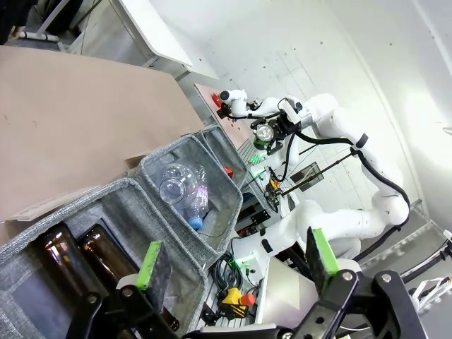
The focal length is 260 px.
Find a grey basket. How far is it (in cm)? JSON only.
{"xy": [220, 193], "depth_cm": 69.8}
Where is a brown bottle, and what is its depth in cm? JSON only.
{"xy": [57, 248], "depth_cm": 23.0}
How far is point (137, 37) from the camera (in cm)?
113.8
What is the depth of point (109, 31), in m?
1.770
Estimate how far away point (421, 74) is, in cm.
186.5
